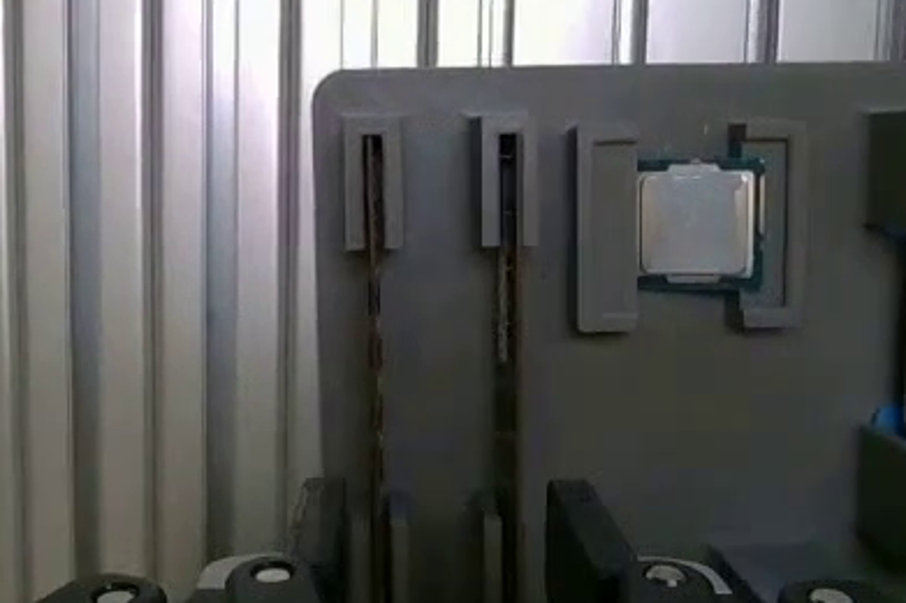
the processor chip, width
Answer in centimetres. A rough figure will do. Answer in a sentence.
Edge to edge, the processor chip spans 3 centimetres.
